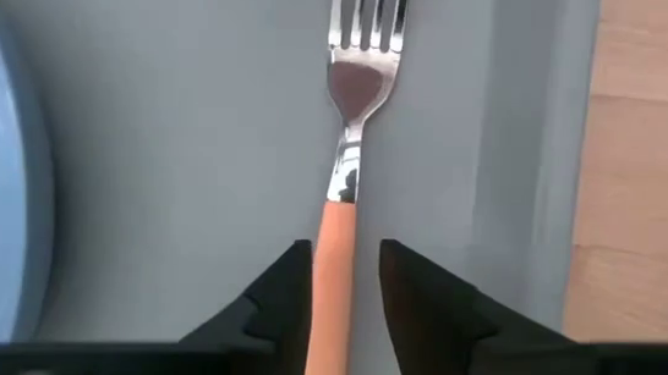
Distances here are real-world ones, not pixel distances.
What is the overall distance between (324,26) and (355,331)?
0.338 ft

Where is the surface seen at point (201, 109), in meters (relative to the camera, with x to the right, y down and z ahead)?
(-0.047, -0.028, 0.138)

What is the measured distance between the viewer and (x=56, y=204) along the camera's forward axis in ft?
0.47

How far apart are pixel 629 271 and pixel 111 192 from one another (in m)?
0.17

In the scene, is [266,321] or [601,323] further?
[601,323]

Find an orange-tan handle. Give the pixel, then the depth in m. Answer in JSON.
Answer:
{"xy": [334, 258], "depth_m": 0.125}

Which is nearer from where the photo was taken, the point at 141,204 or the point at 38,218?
the point at 38,218

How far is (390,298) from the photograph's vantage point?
95 millimetres

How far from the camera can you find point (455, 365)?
6.5 cm

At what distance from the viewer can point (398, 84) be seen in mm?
133

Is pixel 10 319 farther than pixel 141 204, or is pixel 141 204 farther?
pixel 141 204

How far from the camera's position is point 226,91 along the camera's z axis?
0.452ft

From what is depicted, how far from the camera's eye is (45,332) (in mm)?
143

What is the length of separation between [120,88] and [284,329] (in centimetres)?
12.2

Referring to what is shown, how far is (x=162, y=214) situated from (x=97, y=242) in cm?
2.8

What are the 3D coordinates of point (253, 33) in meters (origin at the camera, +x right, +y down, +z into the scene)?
(-0.028, -0.053, 0.137)

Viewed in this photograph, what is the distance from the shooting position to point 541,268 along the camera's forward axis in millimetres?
111

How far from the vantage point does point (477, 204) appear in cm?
12.9
